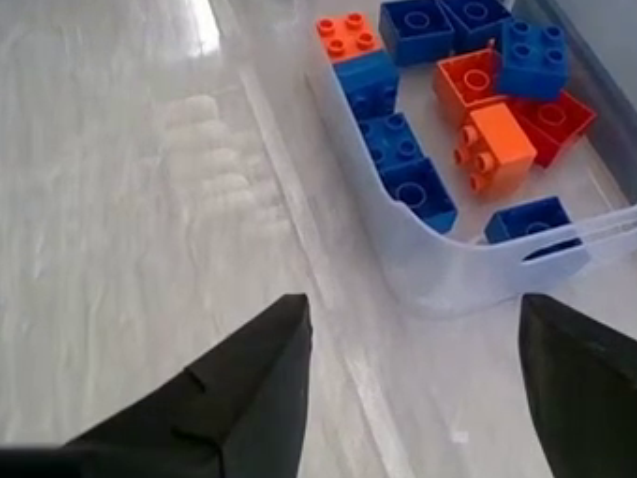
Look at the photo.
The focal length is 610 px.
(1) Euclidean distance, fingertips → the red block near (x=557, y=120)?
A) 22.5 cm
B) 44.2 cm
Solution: A
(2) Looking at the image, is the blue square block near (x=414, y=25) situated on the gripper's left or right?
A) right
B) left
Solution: A
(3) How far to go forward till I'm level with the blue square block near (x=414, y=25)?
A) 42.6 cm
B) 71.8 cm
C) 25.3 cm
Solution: C
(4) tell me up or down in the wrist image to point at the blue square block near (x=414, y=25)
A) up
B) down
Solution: A
